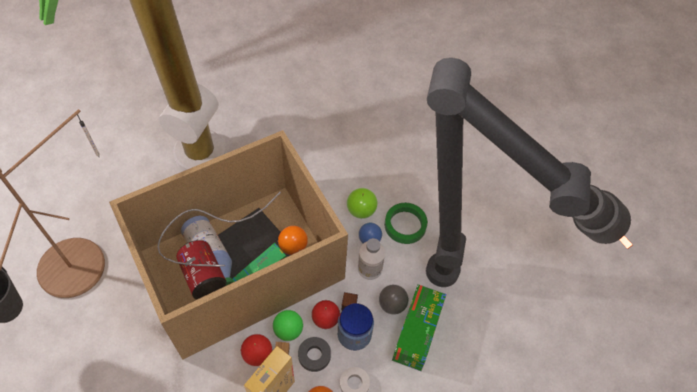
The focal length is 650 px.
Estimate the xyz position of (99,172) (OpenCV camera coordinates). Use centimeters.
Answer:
(-62.9, -6.0, 164.3)

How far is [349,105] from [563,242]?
66.4 centimetres

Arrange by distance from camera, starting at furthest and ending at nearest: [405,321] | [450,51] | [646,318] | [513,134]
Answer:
[450,51] > [646,318] > [405,321] > [513,134]

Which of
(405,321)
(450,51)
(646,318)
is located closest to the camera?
(405,321)

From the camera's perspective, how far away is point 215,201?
152.2 cm

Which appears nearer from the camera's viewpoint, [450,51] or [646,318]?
[646,318]

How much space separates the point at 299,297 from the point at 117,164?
0.60m

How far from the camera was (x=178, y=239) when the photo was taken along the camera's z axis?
1.55 meters

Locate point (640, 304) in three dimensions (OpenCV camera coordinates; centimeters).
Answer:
(67.5, 25.1, 150.4)

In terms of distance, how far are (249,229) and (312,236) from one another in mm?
151

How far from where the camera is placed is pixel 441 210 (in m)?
1.27

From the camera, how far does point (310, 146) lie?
5.599 feet

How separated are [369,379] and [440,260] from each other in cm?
29.6

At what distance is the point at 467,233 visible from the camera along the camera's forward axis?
1.59m

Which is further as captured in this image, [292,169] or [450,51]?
[450,51]

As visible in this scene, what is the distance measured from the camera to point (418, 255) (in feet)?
5.09

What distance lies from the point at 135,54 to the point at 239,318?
2.939 feet

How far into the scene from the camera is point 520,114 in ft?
5.86

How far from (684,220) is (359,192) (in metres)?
0.82

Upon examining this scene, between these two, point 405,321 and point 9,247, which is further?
point 9,247

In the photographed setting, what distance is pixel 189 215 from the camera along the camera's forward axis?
4.969 ft

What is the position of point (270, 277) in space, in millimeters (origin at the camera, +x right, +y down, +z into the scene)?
(-156, 162, 1297)

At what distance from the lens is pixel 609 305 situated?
1.50m
